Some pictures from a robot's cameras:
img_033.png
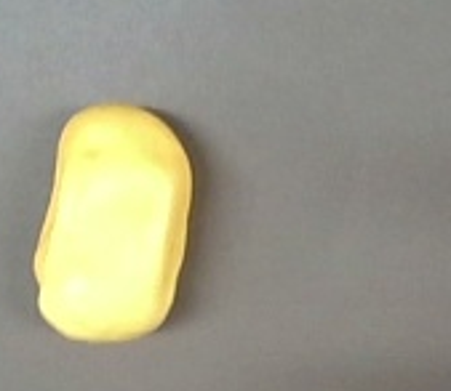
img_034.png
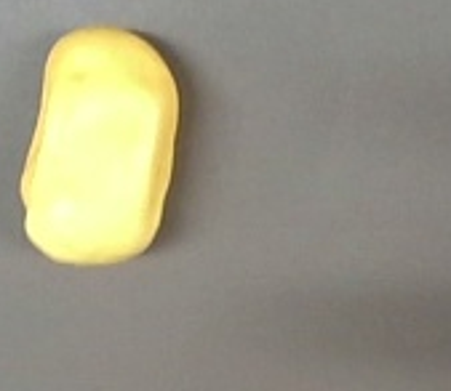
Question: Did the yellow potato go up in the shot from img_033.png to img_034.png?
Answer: Yes.

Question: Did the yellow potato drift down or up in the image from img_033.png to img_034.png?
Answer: Up.

